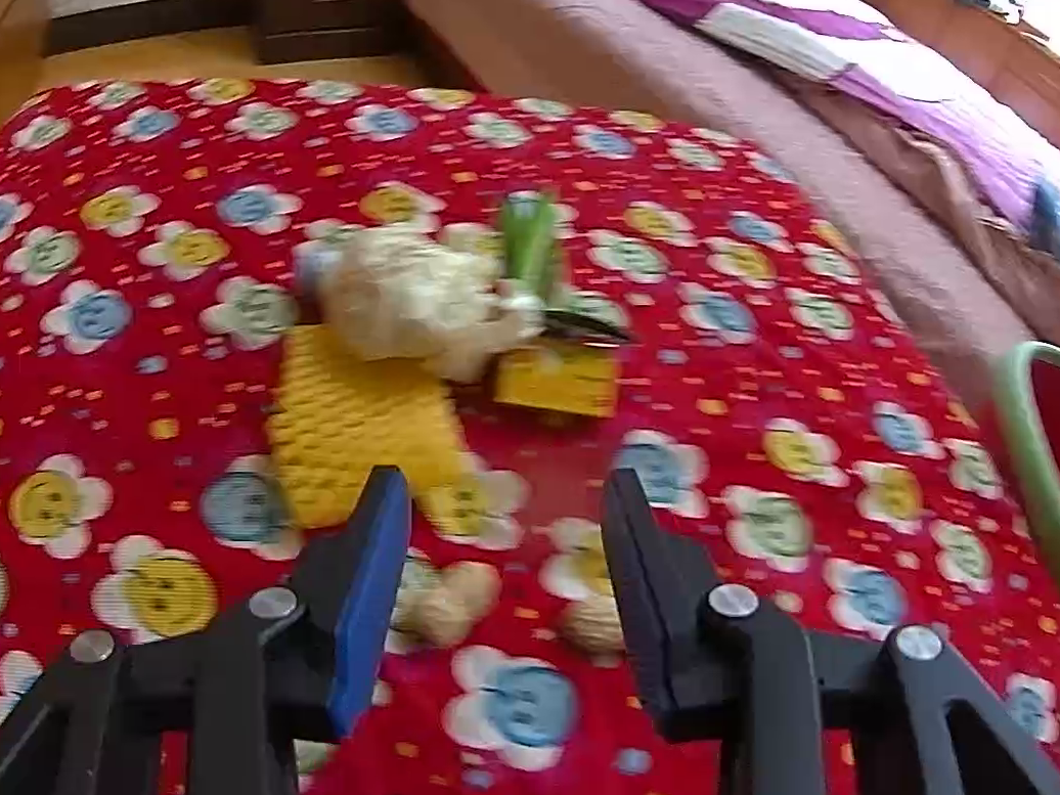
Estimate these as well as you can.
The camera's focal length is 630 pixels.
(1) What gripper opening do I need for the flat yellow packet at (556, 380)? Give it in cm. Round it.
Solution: 3 cm.
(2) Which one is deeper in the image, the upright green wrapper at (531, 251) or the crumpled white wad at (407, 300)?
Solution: The upright green wrapper.
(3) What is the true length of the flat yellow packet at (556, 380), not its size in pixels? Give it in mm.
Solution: 46 mm.
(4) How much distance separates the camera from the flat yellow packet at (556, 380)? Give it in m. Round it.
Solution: 0.23 m.
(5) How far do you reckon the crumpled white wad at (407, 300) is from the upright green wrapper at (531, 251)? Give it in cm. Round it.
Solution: 6 cm.
